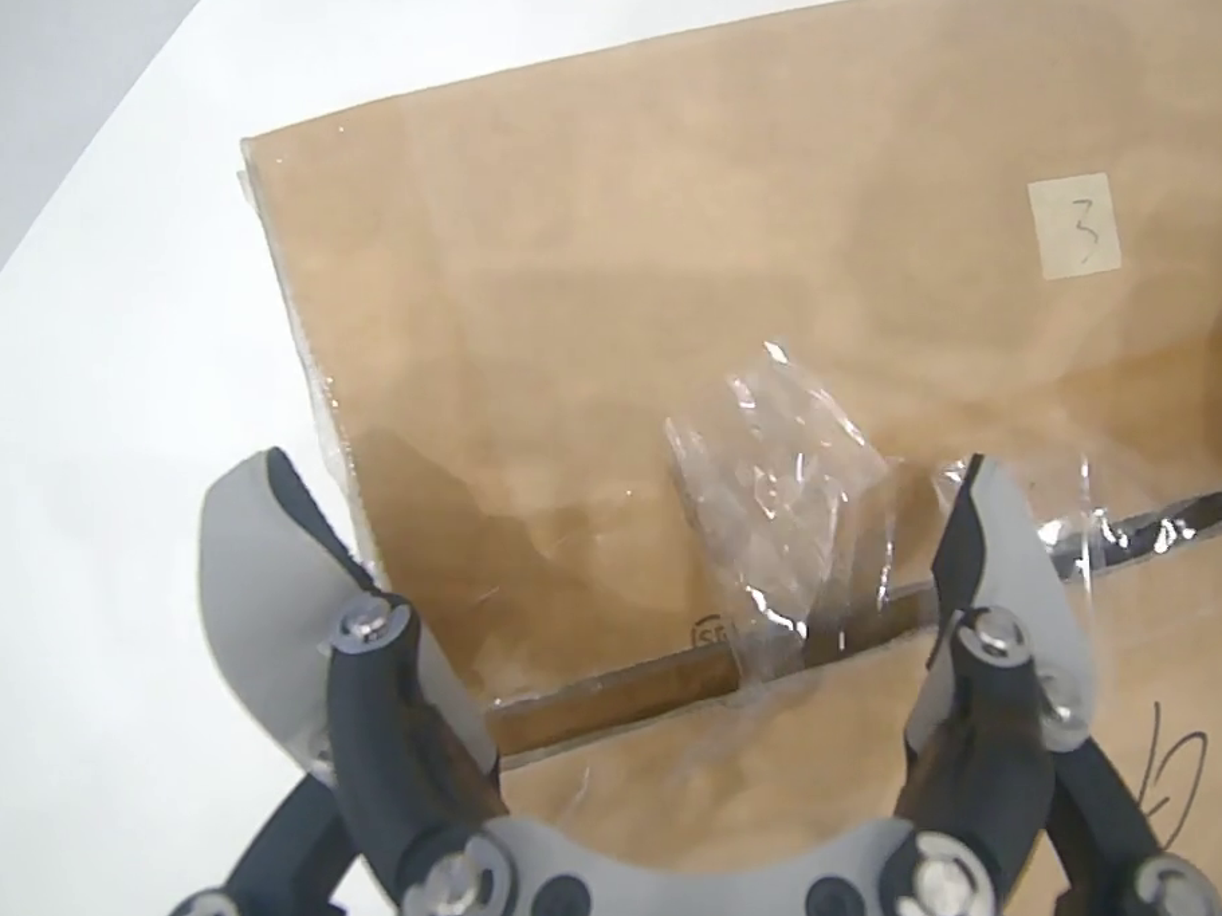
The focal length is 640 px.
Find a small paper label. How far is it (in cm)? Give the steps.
Pixel: (1075, 225)
Opposite edges: (1066, 176), (1083, 276)
Span in pixels = √((1083 - 1066)² + (276 - 176)²) = 101 px
Actual span ≈ 2.1 cm
Distance = focal length · actual span / span in pixels = 640 · 2.1 / 101 = 13.3 cm
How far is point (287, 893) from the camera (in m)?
0.067
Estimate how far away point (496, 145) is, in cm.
11.3
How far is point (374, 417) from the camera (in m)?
0.115
